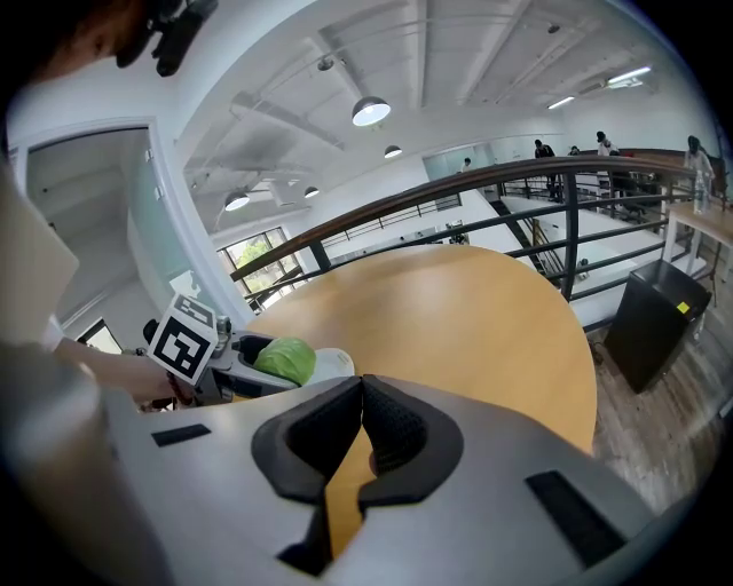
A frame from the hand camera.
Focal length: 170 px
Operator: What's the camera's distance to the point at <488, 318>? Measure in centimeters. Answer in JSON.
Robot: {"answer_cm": 24.7}
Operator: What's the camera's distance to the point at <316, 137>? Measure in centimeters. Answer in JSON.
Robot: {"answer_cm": 365.5}
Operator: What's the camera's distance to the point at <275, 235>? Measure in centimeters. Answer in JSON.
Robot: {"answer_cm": 580.7}
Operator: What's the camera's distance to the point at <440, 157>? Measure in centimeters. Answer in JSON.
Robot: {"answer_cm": 490.1}
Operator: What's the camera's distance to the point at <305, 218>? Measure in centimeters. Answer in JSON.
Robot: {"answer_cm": 653.5}
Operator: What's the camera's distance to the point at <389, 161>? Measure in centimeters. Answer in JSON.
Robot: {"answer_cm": 521.1}
